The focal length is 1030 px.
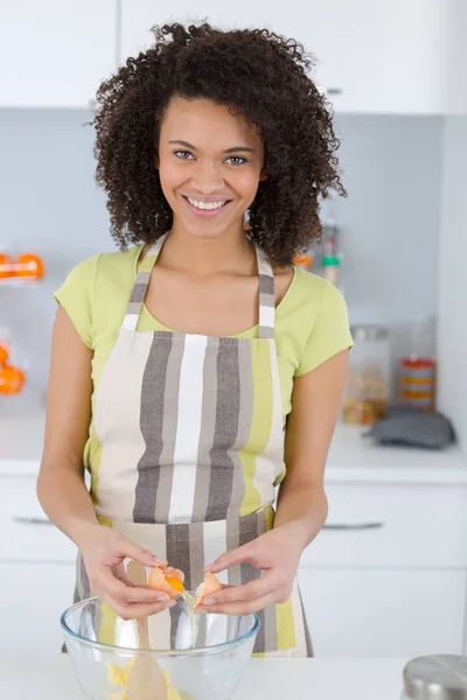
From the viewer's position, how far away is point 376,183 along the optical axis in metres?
2.76

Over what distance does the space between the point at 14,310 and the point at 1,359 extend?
7.0 inches

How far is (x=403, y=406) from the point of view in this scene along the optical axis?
2727 mm

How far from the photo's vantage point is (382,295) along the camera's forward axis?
2799 millimetres

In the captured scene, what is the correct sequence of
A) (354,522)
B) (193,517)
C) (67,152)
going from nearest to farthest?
(193,517)
(354,522)
(67,152)

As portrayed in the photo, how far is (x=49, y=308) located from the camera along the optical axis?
2812 mm

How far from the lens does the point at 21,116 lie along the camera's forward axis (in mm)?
2758

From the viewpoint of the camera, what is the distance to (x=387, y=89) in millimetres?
2379

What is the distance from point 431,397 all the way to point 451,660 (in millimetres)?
1961

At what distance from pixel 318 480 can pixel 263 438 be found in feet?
0.34

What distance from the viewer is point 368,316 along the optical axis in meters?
2.80

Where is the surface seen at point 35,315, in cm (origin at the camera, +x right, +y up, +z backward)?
(-54, 9, -281)

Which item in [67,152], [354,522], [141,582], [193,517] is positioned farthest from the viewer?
[67,152]

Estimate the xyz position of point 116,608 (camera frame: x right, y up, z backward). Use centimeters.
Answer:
(-12, -26, -105)

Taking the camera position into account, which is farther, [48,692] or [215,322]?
[215,322]

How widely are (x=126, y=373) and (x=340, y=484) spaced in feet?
3.12

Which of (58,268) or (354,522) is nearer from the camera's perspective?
(354,522)

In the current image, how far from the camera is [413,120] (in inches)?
107

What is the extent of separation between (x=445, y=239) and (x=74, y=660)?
1.97 m

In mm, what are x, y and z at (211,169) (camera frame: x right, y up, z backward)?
(-28, 235, -1340)

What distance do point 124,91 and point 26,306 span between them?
140cm

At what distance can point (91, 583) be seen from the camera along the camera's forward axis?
1.14m

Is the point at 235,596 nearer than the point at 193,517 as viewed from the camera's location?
Yes
